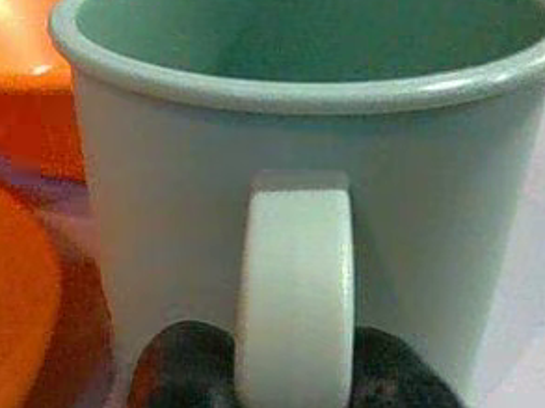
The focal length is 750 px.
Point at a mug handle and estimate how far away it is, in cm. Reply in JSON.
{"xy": [296, 317], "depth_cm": 7.7}
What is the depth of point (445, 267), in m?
0.116
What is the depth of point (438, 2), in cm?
15.4
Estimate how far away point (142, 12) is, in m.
0.153
